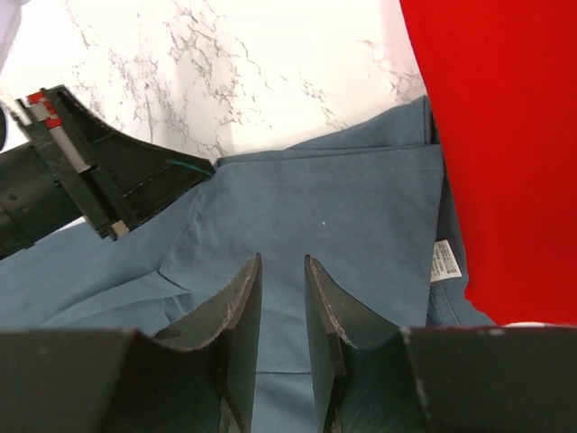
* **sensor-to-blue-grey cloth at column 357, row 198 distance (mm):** 259
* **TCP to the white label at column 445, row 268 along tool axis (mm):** 50
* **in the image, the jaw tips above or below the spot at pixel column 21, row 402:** above
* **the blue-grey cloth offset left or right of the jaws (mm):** right 54
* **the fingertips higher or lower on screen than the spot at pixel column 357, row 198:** lower
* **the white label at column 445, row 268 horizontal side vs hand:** right
